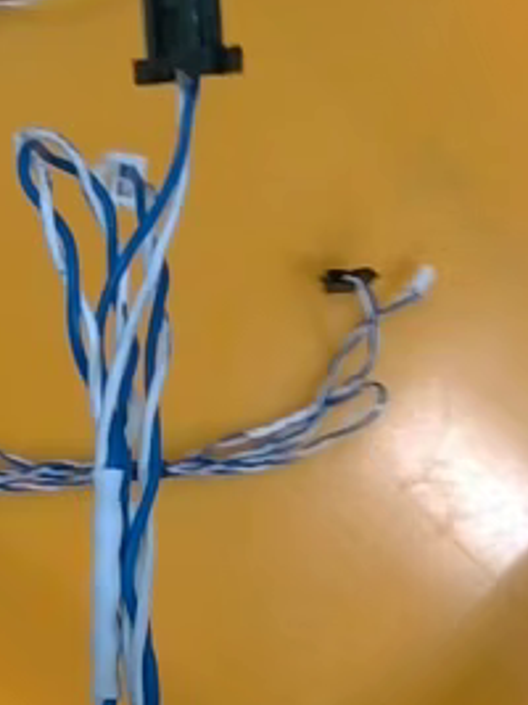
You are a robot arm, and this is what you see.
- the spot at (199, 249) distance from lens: 28 cm
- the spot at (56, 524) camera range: 28 cm
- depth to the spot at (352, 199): 29 cm
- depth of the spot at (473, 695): 32 cm
